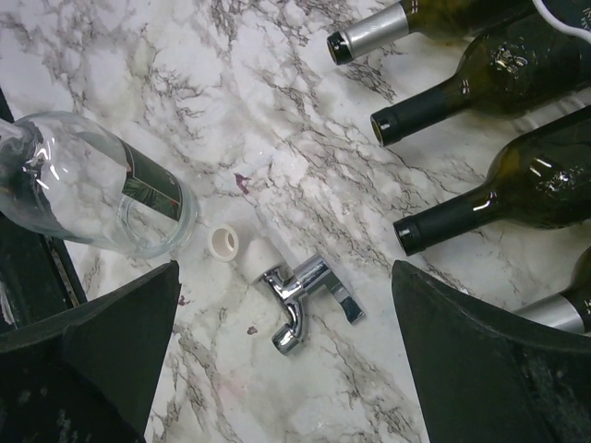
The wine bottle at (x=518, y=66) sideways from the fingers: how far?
16.9cm right
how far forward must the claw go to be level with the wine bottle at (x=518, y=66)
~17.6cm
